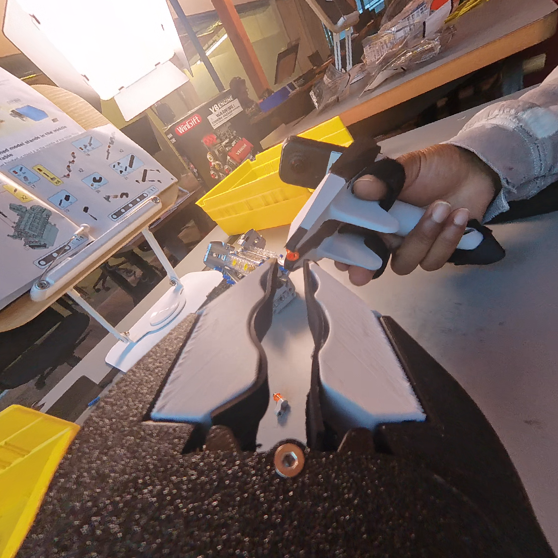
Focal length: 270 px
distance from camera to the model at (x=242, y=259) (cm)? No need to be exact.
The depth is 34 cm.
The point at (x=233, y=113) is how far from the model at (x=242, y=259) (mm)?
About 543 mm apart.
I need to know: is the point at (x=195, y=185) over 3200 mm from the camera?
No
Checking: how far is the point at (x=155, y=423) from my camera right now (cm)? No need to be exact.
Approximately 6 cm.
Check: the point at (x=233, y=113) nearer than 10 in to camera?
No
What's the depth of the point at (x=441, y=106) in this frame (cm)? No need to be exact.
About 61 cm.
